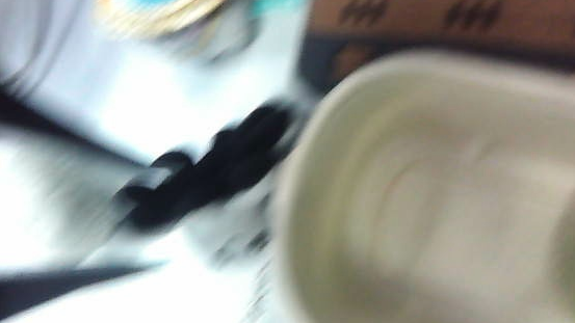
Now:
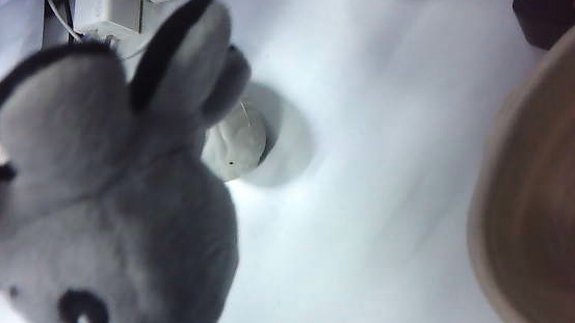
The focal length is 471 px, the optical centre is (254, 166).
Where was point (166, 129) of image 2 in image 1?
moved
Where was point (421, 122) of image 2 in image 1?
hidden
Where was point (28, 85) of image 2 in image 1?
moved
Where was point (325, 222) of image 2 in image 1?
[182, 285]
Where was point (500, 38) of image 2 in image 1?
[299, 99]
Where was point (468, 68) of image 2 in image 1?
hidden
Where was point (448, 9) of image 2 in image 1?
[256, 77]
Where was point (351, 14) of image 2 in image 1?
[178, 86]
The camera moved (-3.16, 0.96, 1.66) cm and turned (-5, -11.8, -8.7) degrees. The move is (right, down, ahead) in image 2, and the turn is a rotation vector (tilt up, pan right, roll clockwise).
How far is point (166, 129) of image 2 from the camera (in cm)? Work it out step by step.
Same point in image 1: it moved, so can't triangulate
Depth ≈ 8.5 cm
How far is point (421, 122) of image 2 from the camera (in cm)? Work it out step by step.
Same point in image 1: hidden, so can't triangulate
Depth ≈ 23.0 cm
